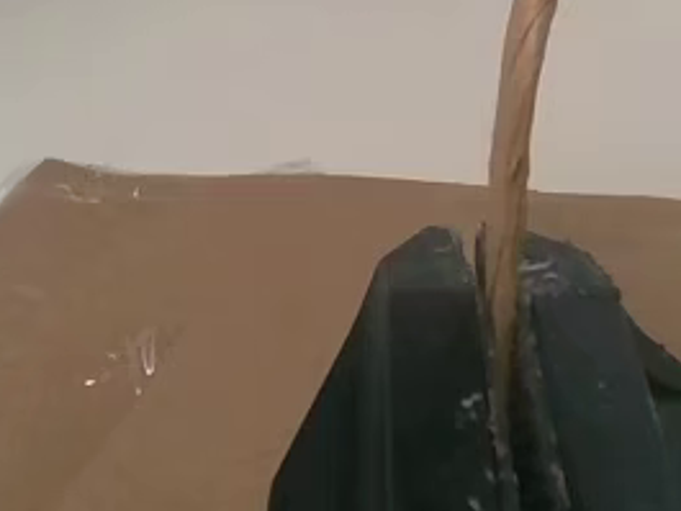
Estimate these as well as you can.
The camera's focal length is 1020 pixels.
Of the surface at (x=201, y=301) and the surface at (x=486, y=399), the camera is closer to the surface at (x=486, y=399).
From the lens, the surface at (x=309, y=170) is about 36 cm away.
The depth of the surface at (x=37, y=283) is 36 cm.
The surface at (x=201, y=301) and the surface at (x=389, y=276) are 24 cm apart.
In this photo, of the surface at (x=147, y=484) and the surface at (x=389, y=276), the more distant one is the surface at (x=147, y=484).
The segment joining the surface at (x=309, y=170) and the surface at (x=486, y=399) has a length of 30 cm.
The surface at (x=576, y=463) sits 6 cm from the camera.
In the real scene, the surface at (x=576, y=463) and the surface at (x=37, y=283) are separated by 32 cm, point to point.
